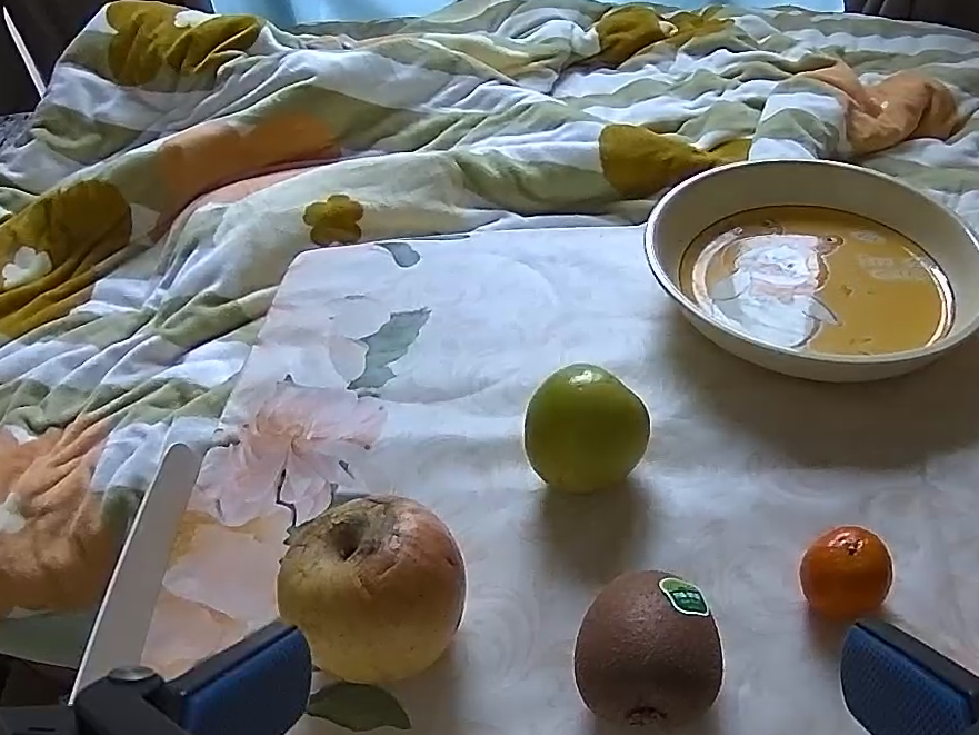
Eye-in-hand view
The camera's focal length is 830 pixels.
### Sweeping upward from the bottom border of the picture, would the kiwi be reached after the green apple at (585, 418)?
No.

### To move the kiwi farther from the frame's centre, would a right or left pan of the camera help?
Left.

